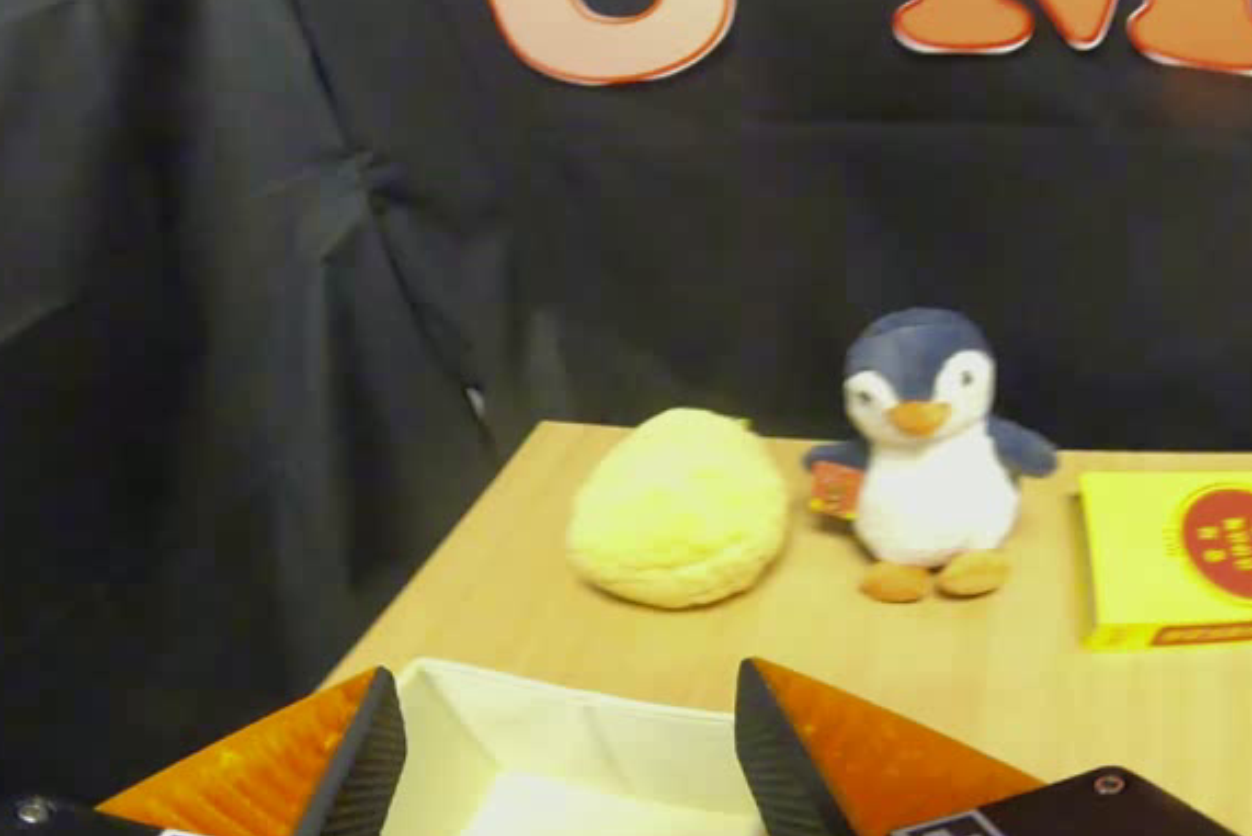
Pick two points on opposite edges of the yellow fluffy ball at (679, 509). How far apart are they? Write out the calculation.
True size ~ 16.0 cm
Edge pixels: (568, 509), (790, 509)
Size in pixels = 790 - 568 = 222 px
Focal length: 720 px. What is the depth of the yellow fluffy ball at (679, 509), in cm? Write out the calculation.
Distance from the camera = focal length * true size / size in pixels = 720 * 16.0 / 222 = 51.9 cm
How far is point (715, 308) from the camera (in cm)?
80.7
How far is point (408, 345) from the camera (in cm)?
100.6
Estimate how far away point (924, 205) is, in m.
0.58
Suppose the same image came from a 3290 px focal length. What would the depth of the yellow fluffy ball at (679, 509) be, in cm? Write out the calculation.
Distance from the camera = focal length * true size / size in pixels = 3290 * 16.0 / 222 = 237.1 cm
